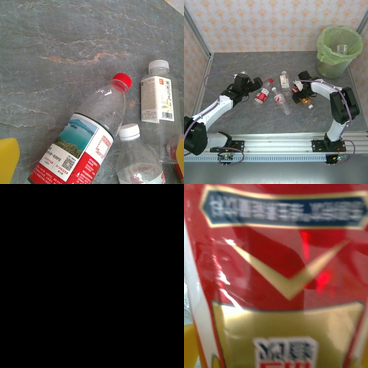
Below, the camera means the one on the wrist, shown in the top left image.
**In a straight line, how far is the red-capped bottle at pixel (89, 139) from the fingertips? [inches] Round it. Say it as you would aloud.**
Four inches.

